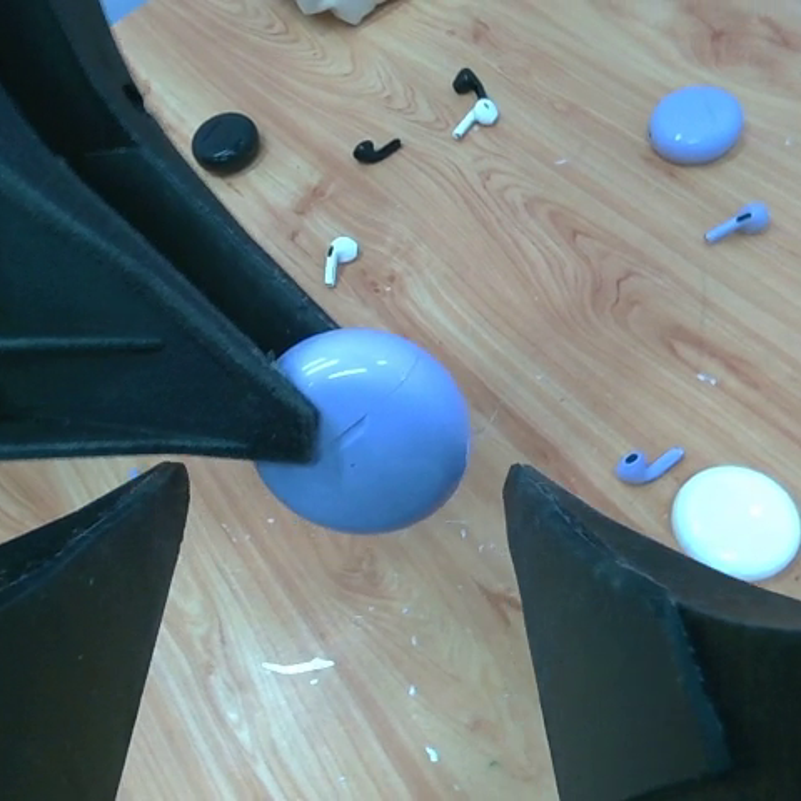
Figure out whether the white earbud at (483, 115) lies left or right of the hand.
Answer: right
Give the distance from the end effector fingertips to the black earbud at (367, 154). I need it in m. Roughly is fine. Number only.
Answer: 0.34
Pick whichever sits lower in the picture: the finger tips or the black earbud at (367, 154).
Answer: the finger tips
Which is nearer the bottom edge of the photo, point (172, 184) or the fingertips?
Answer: the fingertips
